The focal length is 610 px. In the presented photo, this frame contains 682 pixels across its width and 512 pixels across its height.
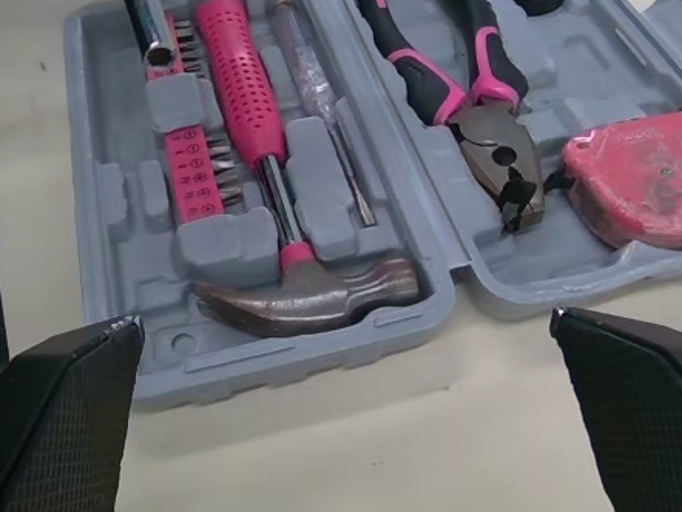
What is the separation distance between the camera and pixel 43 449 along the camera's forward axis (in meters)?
0.061

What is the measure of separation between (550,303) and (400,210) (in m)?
0.059

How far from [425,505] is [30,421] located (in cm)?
14.5

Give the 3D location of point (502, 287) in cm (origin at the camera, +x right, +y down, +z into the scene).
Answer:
(5.2, 1.1, 20.5)

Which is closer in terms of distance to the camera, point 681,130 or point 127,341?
point 127,341

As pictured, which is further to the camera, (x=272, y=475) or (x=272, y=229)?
(x=272, y=229)

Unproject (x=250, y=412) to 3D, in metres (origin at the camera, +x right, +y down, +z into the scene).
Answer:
(-0.029, 0.051, 0.194)

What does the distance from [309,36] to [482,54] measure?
0.077 m

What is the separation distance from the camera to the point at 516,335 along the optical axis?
213 millimetres

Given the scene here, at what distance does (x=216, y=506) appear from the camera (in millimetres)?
178

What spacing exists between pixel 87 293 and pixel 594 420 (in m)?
0.166

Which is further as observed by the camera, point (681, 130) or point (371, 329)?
point (681, 130)

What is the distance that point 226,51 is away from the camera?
10.54 inches

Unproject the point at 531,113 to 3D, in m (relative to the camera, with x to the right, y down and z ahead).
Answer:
(0.077, -0.057, 0.256)

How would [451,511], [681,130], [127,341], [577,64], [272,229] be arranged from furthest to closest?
[577,64] → [681,130] → [272,229] → [451,511] → [127,341]

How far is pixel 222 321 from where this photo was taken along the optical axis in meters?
0.203

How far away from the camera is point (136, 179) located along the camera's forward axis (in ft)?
0.772

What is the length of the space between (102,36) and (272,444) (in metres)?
0.213

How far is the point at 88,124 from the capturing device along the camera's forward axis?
0.795 ft

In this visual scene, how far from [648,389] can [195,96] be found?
8.44 inches

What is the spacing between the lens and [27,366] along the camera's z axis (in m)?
0.071

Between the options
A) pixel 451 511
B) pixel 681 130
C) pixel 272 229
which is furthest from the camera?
pixel 681 130

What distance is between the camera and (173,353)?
0.648ft
